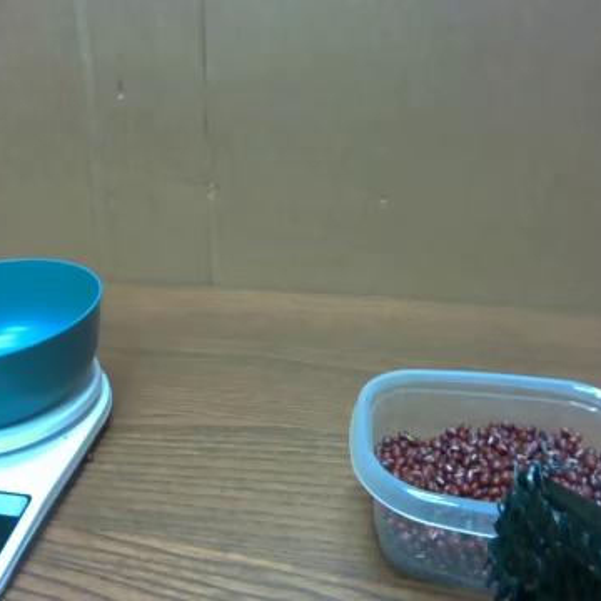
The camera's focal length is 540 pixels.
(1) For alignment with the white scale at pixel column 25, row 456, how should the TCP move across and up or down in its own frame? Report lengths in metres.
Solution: Left 0.142 metres / down 0.168 metres.
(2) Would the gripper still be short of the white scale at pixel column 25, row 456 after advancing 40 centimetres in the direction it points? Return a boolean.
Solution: False
